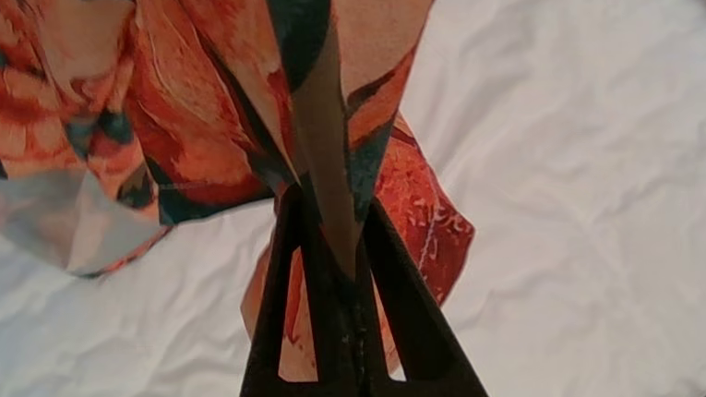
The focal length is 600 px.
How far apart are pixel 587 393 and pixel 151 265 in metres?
0.47

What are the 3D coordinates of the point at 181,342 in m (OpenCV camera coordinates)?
(-0.165, 0.138, 0.544)

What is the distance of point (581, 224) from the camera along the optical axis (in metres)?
0.67

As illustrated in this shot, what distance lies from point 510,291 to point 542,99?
21.9cm

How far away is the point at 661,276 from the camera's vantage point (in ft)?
2.24

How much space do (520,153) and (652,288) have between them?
20.6 cm

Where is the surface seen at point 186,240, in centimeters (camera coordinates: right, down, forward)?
(-16.4, 4.1, 56.4)

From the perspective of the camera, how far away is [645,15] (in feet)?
2.46

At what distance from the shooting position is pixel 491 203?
64.8 centimetres

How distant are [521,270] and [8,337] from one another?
1.689 feet

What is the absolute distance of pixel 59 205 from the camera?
542 millimetres

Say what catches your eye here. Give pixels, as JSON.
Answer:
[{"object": "shirt", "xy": [290, 26]}]

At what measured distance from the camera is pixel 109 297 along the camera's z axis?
1.759ft

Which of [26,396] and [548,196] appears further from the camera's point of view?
[548,196]

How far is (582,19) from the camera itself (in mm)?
726

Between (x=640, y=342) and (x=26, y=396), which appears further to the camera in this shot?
(x=640, y=342)

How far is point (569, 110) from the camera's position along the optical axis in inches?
27.37

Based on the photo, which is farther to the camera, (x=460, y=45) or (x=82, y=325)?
(x=460, y=45)
